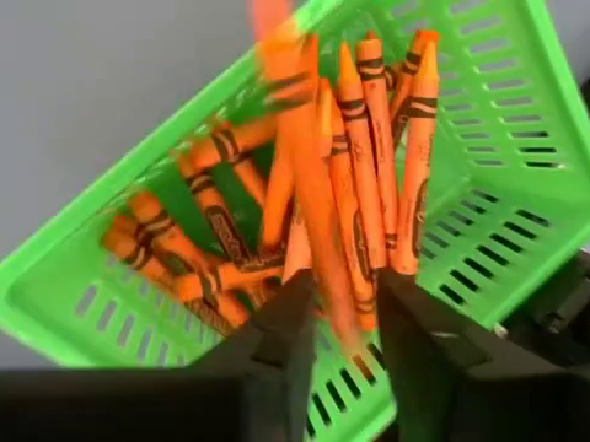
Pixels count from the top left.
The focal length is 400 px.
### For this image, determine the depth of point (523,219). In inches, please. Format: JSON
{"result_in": 5.8}

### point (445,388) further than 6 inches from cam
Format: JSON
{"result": false}

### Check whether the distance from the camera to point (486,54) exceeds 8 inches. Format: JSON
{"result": false}

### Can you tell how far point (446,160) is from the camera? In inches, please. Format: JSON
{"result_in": 6.7}

